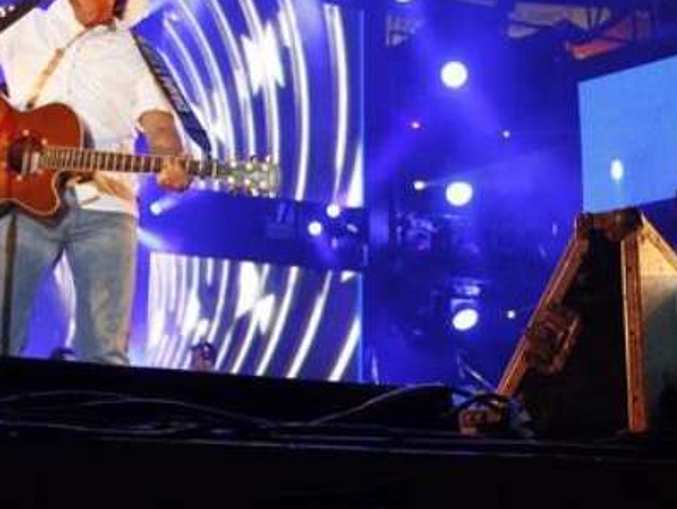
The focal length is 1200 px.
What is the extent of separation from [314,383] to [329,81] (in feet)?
32.7

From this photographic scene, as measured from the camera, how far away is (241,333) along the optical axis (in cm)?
1078

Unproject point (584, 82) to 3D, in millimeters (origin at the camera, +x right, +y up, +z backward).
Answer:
(2498, 1742, -12129)

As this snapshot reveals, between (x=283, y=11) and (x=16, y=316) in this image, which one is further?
(x=283, y=11)

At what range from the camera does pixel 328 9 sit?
11.7 metres

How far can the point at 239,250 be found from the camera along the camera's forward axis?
36.0 feet

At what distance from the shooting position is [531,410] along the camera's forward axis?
290 cm

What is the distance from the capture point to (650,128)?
37.1ft

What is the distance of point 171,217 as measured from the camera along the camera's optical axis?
10.7 metres

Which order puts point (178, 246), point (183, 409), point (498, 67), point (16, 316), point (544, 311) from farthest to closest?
point (498, 67)
point (178, 246)
point (16, 316)
point (544, 311)
point (183, 409)

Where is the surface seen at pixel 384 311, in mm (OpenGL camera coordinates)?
(447, -551, -11650)

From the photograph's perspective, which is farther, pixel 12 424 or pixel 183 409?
pixel 183 409

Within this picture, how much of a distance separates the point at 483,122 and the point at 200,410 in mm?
11856

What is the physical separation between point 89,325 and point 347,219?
6.87 meters

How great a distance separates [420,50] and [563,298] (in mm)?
9639

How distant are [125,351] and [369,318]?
702 cm

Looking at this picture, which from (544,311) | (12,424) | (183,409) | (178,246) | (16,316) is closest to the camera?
(12,424)

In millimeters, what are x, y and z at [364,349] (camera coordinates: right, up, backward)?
(244, -893, -11400)

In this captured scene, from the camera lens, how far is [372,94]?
11.8 metres

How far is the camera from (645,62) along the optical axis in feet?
37.6

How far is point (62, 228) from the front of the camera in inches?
185

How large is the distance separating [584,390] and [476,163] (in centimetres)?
999

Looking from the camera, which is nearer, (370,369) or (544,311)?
(544,311)
